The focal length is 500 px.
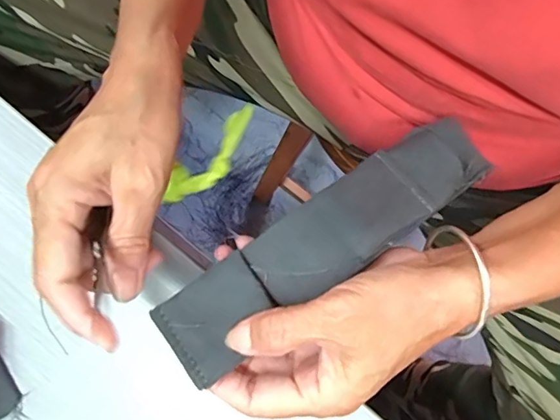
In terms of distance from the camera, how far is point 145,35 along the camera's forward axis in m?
0.25

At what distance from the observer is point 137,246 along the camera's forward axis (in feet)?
0.78

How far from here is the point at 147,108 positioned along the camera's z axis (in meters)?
0.23

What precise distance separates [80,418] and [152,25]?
23.7 cm

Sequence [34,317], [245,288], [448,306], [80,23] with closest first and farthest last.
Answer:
1. [448,306]
2. [245,288]
3. [34,317]
4. [80,23]

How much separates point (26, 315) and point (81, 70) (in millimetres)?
257

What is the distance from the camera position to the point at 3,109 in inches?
13.43

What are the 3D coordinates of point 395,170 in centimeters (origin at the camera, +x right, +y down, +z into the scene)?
(6.3, -2.2, 27.4)

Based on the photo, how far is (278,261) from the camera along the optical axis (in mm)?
256

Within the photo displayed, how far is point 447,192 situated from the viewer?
26.6cm

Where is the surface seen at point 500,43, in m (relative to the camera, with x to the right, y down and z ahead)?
(0.099, -0.075, 0.223)

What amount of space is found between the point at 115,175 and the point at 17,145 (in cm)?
15.4

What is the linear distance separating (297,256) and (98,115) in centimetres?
11.7

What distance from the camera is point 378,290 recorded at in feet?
0.73

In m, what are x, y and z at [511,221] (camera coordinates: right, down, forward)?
(0.127, 0.007, 0.275)

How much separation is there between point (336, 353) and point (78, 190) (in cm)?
13.8

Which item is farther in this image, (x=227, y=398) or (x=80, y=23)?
(x=80, y=23)

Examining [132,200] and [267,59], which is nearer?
[132,200]

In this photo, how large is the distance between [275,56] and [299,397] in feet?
0.93

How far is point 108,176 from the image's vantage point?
0.23 meters

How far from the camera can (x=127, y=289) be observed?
0.24 m

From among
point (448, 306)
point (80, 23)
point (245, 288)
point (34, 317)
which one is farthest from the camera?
point (80, 23)

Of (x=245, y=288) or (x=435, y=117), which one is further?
(x=435, y=117)
